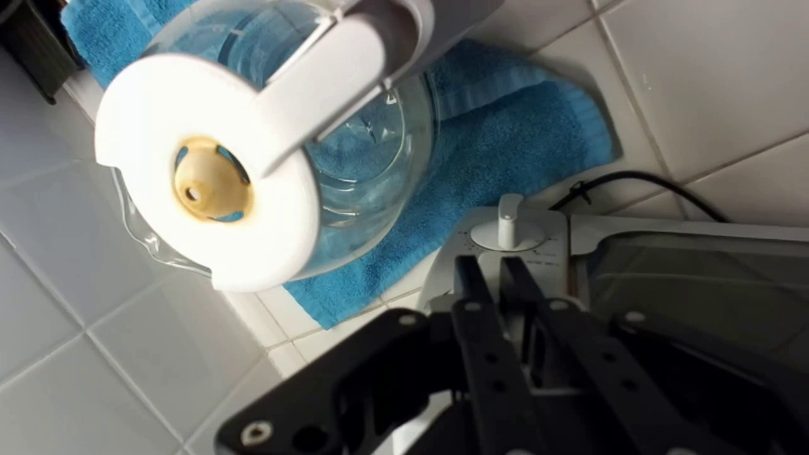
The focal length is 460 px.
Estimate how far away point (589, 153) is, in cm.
28.4
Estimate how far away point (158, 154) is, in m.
0.196
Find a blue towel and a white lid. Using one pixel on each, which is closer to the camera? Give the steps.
Blue towel: pixel (523, 136), depth ≈ 28.6 cm
White lid: pixel (178, 98), depth ≈ 17.9 cm
Comparison: 17.9 < 28.6
Closer: white lid
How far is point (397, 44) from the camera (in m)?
0.157
